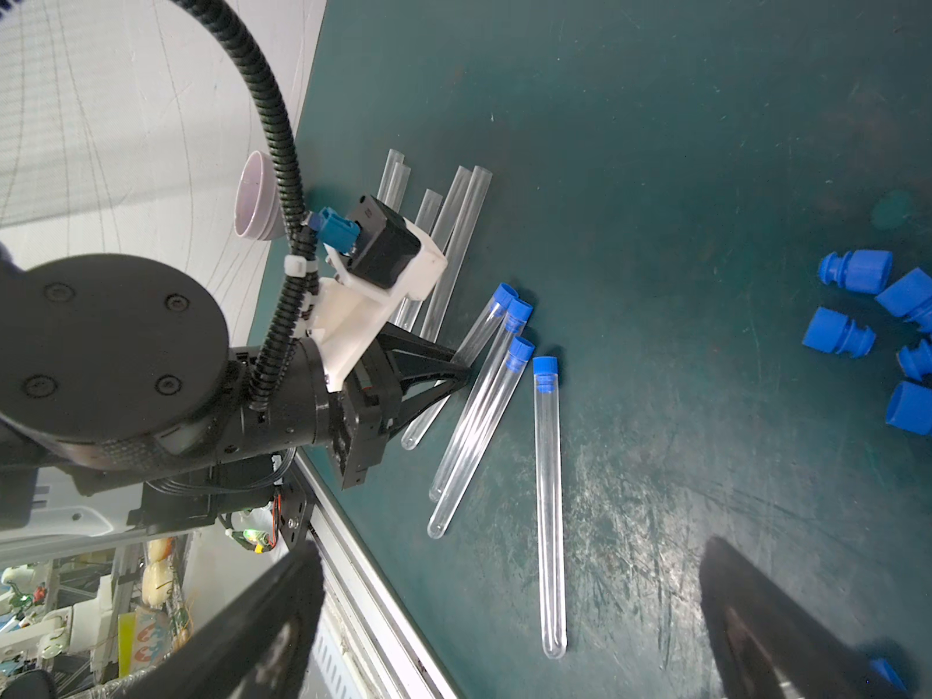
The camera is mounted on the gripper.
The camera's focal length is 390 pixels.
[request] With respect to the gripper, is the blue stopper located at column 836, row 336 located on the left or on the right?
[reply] right
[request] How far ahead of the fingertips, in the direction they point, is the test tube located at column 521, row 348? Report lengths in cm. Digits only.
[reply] 17.3
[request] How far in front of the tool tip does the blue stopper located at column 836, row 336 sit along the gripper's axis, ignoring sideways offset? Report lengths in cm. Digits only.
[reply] 8.0
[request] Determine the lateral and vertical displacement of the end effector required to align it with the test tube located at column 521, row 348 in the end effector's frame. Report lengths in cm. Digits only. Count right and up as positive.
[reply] [0.9, -3.5]
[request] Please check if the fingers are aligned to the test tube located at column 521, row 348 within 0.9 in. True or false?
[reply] false
